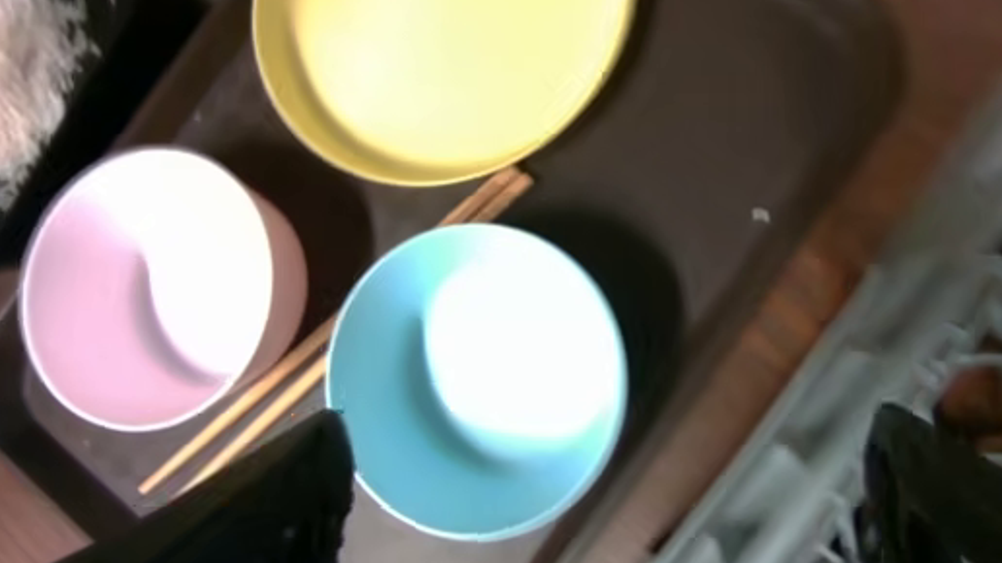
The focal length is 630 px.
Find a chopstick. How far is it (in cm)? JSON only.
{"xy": [496, 195], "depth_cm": 29.6}
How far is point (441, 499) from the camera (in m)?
0.255
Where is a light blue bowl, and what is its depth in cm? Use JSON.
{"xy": [474, 494], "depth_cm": 26.4}
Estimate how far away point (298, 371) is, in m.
0.300
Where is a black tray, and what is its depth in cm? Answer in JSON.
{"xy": [700, 165], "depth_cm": 28.7}
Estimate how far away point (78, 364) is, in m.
0.280
